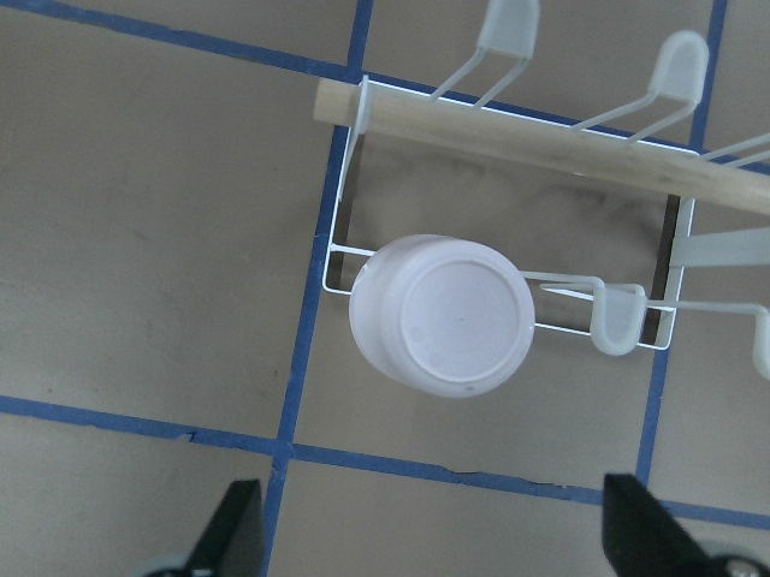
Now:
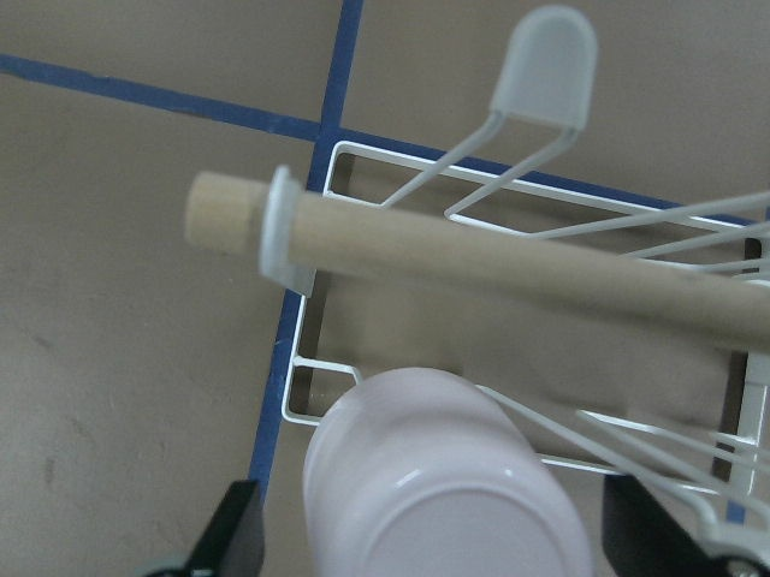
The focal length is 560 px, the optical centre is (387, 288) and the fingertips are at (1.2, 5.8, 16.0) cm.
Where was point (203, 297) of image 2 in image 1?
[260, 202]
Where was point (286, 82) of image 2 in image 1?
[320, 34]
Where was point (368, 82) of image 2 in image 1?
[383, 34]
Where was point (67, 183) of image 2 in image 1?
[154, 113]
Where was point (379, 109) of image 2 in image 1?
[392, 55]
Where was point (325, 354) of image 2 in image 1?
[353, 244]
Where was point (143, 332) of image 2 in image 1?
[215, 228]
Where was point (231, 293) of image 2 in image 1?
[280, 200]
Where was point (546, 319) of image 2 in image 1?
[518, 216]
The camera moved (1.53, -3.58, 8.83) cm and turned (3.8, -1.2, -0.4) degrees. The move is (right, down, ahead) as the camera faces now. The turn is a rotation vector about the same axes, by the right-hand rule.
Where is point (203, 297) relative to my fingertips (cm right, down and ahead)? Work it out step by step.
Match in image 1: (260, 202)
Lens distortion: small
Corrected for the turn = (260, 202) rotated by (-3.8, 1.2, 0.4) degrees = (274, 239)
Disparity in x = 274 − 203 = 71 px
Pixels from centre = 274 − 387 = -113 px
Depth = (focal length × move right − pixels from centre × move ahead) ÷ disparity = (560 × 1.53 − (-113) × 8.83) ÷ 71 = (856.8 − (-997.79)) ÷ 71 = 1854.59 ÷ 71 = 26.1 cm
Right of the camera = (x − centre x) × depth ÷ focal length = (203 − 387) × 26.1 ÷ 560 = -8.6 cm
Down from the camera = (y − centre y) × depth ÷ focal length = (297 − 288) × 26.1 ÷ 560 = 0.4 cm
Offset = (right, down, depth) − fingertips = (-8.6, 0.4, 26.1) − (1.2, 5.8, 16.0) = (-9.8, -5.4, 10.1) cm
Between the fingers? no
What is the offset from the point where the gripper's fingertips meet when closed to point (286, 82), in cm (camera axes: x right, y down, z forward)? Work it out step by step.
Match in image 1: (320, 34)
Lens distortion: small
Corrected for the turn = (320, 34) rotated by (-3.8, 1.2, 0.4) degrees = (335, 78)
Disparity in x = 335 − 286 = 49 px
Pixels from centre = 335 − 387 = -52 px
Depth = (focal length × move right − pixels from centre × move ahead) ÷ disparity = (560 × 1.53 − (-52) × 8.83) ÷ 49 = (856.8 − (-459.16)) ÷ 49 = 1315.96 ÷ 49 = 26.9 cm
Right of the camera = (x − centre x) × depth ÷ focal length = (286 − 387) × 26.9 ÷ 560 = -4.9 cm
Down from the camera = (y − centre y) × depth ÷ focal length = (82 − 288) × 26.9 ÷ 560 = -9.9 cm
Offset = (right, down, depth) − fingertips = (-4.9, -9.9, 26.9) − (1.2, 5.8, 16.0) = (-6.1, -15.7, 10.9) cm
Between the fingers? no
